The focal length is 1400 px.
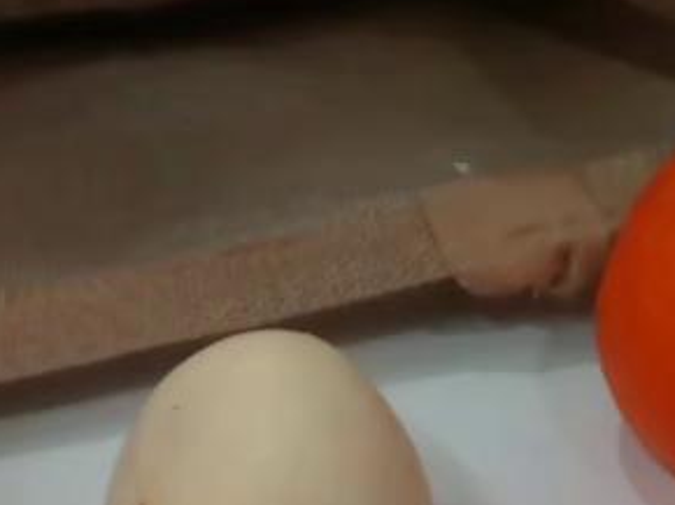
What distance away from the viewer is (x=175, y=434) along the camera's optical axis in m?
0.23

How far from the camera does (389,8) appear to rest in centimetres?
45.8

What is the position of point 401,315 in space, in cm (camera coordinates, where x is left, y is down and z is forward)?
(-1.5, 1.5, 32.8)

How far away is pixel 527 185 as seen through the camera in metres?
0.33

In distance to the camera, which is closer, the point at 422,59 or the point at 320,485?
the point at 320,485

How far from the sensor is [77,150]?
1.303 ft

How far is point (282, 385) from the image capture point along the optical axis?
227mm

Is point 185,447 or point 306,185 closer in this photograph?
point 185,447

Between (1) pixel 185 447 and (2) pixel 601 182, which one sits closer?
(1) pixel 185 447

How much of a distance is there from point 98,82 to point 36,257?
93 mm

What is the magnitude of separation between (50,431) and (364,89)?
148mm

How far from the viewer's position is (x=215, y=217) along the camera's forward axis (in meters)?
0.36

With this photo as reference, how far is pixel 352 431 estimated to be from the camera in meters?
0.22

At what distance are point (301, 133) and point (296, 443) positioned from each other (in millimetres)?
184

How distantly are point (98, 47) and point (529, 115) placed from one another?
0.15 m

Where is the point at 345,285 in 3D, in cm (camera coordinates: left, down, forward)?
(-0.2, 0.7, 31.1)

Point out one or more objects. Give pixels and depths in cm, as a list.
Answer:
- bag [192, 57]: 44.2 cm

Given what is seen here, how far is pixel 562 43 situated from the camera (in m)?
0.42
